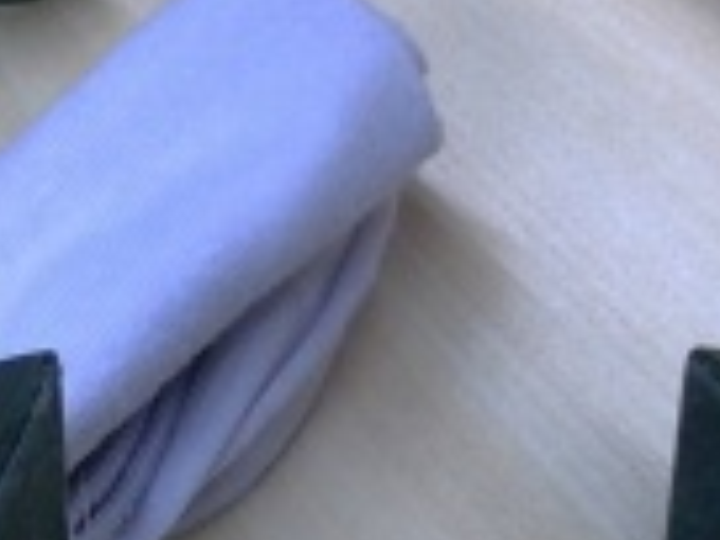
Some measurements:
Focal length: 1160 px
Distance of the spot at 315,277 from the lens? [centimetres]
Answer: 13.9 centimetres
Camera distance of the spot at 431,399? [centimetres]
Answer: 14.3 centimetres
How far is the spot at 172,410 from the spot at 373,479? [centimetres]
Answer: 2.6 centimetres
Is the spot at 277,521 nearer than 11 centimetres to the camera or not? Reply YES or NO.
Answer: NO
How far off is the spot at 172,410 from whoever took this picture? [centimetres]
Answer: 13.7 centimetres
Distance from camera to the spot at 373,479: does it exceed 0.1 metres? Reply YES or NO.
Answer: YES
